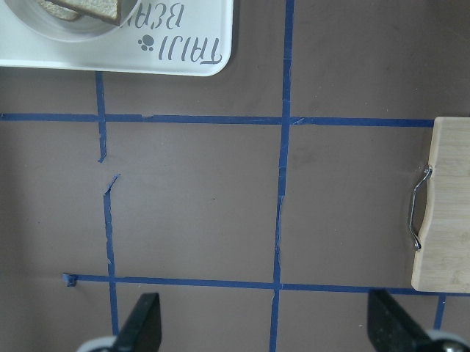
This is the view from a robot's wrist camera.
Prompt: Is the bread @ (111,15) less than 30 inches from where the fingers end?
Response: Yes.

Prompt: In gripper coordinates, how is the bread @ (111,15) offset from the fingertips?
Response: Left: 5.9 inches / up: 8.3 inches / forward: 9.6 inches.

